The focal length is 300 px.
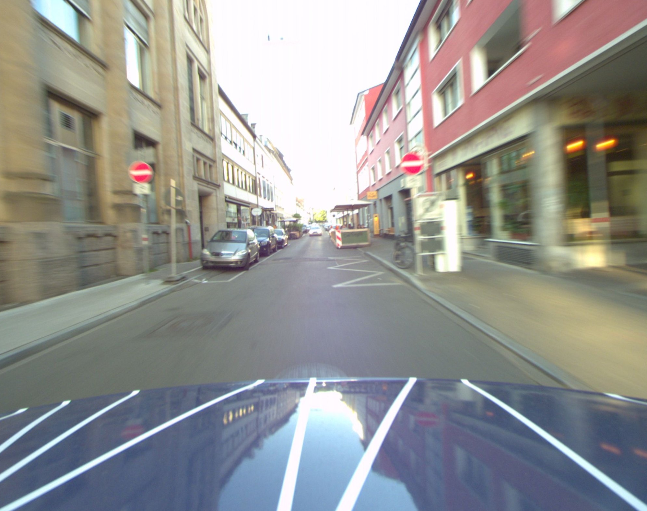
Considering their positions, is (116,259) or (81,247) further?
(116,259)

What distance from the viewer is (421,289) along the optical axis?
275 inches

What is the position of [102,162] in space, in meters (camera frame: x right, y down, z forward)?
(-7.26, -3.06, 9.20)

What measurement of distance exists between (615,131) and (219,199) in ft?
56.6

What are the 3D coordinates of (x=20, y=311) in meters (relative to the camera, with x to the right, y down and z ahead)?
(-6.40, 1.16, 6.12)

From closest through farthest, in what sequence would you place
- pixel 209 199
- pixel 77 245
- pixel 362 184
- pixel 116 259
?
pixel 77 245 → pixel 116 259 → pixel 209 199 → pixel 362 184

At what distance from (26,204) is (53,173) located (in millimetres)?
2054

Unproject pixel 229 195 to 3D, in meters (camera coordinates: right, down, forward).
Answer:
(-6.95, -4.43, 21.26)

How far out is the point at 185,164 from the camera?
1345cm

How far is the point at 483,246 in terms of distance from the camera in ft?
34.1

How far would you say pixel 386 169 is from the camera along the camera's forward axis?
2108 cm

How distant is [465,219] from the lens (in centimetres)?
1059

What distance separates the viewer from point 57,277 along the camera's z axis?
267 inches

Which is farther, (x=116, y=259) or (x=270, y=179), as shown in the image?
(x=270, y=179)

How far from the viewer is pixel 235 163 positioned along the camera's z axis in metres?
23.3

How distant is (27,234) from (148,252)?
421cm

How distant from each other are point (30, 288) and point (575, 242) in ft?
38.7

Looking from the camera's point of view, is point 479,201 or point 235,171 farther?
point 235,171

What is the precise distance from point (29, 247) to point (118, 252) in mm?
3357

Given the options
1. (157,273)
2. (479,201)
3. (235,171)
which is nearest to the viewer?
(157,273)

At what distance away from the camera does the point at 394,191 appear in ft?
63.3

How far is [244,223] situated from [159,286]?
17574mm

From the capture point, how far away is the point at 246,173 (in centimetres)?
2661
